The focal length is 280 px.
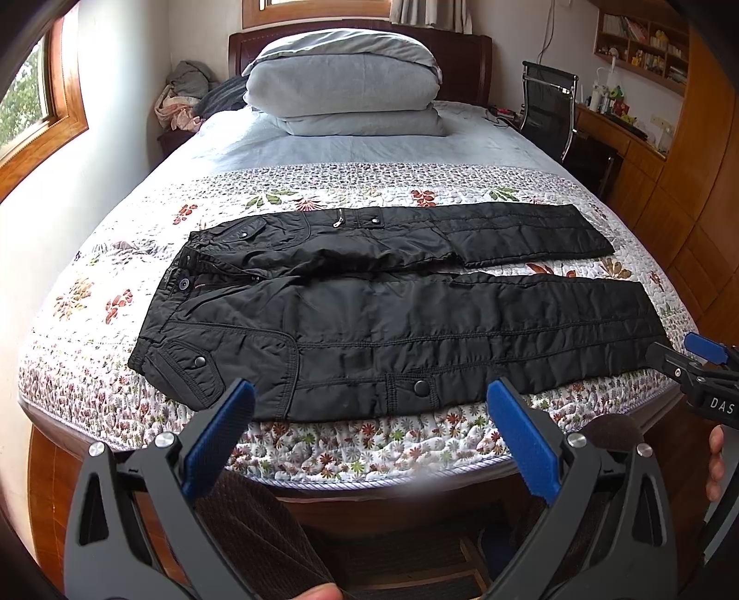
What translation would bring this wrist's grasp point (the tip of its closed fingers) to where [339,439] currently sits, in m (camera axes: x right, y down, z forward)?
(-0.031, 0.097, 0.123)

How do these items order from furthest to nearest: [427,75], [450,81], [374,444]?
[450,81], [427,75], [374,444]

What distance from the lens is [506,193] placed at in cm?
63.8

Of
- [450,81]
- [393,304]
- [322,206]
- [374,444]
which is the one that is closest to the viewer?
[374,444]

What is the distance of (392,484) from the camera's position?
9.26 inches

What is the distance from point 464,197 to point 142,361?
0.694 metres

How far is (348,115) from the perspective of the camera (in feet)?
2.829

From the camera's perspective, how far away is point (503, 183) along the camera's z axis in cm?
68.1

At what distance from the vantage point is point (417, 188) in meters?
0.651

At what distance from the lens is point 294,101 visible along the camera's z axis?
0.778 meters

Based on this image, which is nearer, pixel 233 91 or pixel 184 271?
pixel 184 271

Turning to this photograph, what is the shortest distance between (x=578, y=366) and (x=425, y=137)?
3.112ft

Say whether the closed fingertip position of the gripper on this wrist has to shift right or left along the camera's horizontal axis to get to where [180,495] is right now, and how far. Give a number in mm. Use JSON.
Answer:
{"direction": "left", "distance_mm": 47}

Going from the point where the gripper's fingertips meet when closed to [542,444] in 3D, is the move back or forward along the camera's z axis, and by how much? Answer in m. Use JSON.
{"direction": "back", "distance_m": 0.063}

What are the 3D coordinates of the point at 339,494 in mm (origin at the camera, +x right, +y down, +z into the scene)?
(-32, 192, 238)

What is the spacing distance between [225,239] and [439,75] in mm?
962

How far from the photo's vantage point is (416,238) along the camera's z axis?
0.442 metres

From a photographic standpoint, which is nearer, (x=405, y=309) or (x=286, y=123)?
(x=405, y=309)

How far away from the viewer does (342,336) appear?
31.0 cm

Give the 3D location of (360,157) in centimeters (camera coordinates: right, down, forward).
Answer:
(-3.3, -44.5, 78.3)

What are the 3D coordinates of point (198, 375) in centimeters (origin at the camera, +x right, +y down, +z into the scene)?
(-18.5, 7.6, 25.6)

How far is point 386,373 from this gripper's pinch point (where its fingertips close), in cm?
15.9

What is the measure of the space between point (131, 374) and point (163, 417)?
9.1cm

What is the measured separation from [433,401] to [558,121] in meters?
1.572

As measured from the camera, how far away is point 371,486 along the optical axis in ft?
0.762

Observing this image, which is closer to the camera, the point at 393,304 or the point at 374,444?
the point at 374,444

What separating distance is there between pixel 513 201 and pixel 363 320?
538 mm
